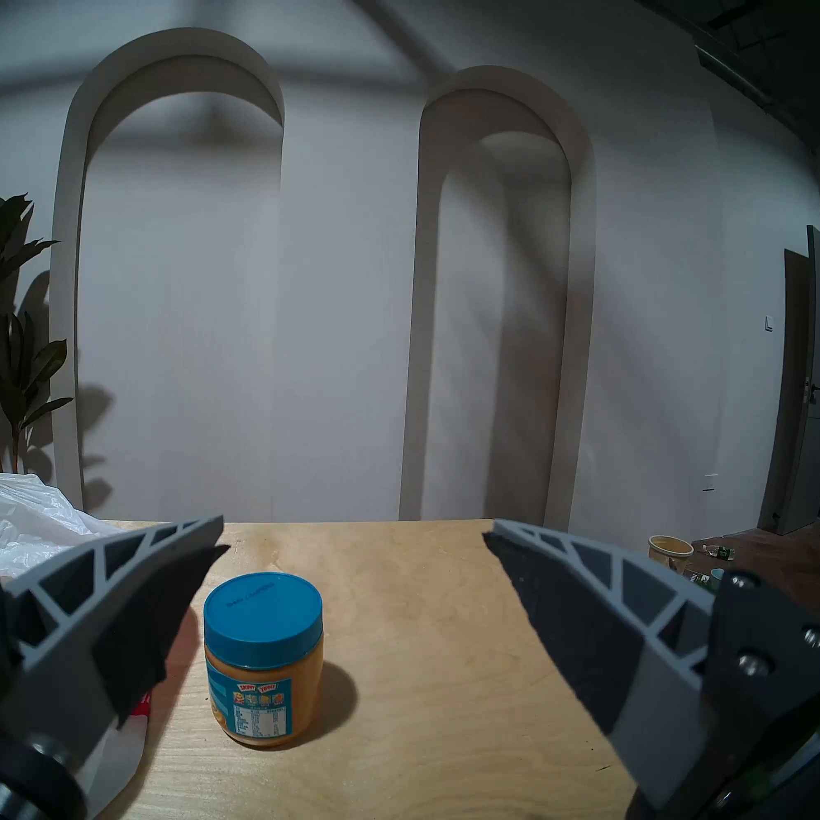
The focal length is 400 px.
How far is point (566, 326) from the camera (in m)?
1.78
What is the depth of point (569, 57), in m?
1.47
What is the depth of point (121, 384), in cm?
154.0
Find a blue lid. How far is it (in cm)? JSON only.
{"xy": [261, 616], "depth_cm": 23.2}
